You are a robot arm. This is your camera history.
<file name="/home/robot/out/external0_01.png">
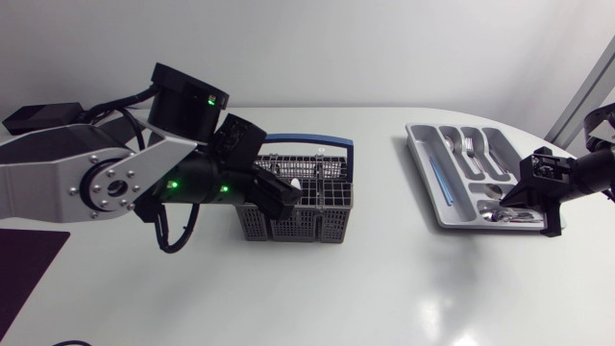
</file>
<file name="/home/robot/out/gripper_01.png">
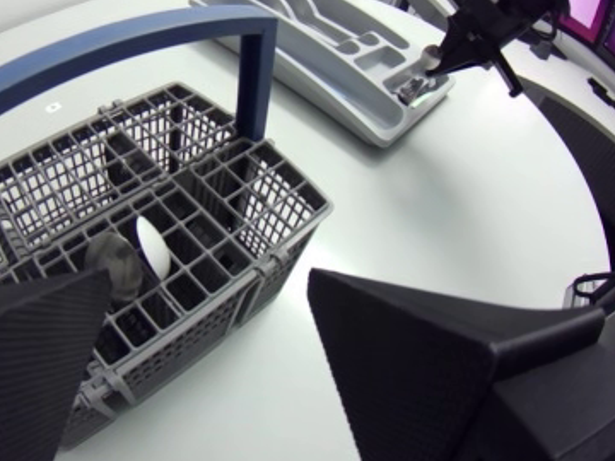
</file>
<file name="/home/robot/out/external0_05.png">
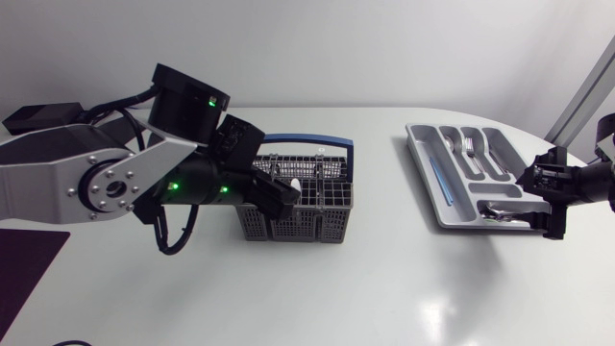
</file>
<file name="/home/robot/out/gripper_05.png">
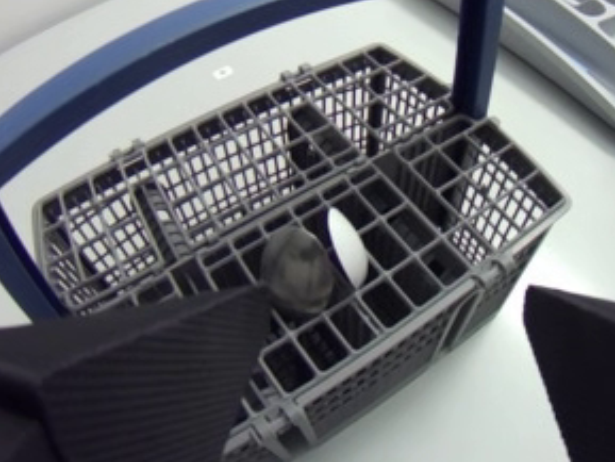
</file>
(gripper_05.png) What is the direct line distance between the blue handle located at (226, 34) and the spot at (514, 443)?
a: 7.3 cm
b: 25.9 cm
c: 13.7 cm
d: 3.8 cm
b
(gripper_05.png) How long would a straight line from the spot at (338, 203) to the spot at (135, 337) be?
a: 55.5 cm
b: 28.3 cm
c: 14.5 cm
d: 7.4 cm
c
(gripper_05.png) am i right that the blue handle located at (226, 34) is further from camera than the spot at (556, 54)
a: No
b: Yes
a
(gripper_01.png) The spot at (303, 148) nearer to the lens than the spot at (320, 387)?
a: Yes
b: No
b
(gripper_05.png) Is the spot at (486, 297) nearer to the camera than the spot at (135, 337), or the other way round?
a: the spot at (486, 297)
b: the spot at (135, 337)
b
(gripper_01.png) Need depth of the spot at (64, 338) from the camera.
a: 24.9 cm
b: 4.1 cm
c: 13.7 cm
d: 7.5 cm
d
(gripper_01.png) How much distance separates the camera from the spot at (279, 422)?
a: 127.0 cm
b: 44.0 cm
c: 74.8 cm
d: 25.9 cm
d
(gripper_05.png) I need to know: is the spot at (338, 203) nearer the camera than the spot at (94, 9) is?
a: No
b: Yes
b
